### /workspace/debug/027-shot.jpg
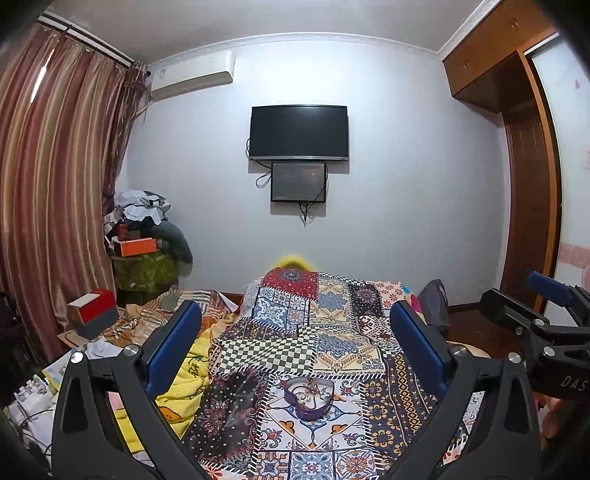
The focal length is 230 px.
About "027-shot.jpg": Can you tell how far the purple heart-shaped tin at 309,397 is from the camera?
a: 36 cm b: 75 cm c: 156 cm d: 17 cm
a
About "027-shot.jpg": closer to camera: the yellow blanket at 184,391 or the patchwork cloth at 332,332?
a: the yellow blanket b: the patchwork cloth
a
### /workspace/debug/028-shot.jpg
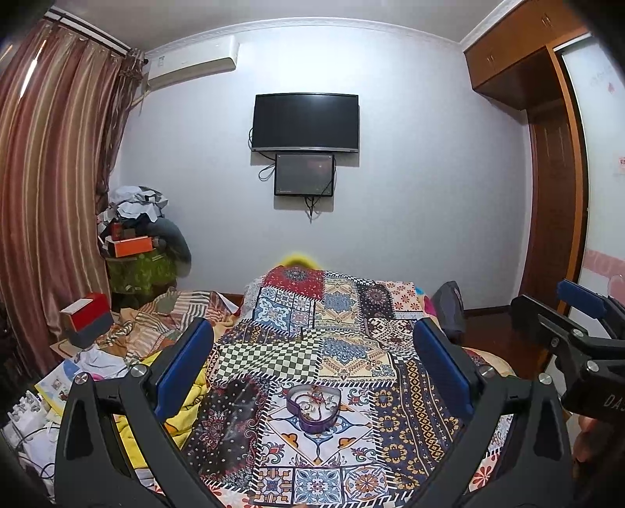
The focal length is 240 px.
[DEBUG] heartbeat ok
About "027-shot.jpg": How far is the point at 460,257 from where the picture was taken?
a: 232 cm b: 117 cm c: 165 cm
c
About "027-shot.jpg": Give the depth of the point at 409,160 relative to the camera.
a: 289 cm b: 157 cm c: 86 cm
b
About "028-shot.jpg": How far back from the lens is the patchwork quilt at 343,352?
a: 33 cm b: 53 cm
b
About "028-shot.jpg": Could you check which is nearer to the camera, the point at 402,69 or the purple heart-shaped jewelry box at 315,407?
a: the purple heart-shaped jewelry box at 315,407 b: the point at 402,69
a
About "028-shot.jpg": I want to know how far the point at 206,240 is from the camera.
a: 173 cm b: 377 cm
a
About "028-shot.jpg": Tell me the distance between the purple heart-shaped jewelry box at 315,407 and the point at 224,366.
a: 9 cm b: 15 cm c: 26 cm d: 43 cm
c
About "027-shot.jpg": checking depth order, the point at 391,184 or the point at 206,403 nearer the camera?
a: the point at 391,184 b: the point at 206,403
b
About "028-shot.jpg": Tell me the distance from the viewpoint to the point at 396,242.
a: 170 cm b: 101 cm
a
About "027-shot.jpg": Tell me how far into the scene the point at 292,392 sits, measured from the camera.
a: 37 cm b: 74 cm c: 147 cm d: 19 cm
a
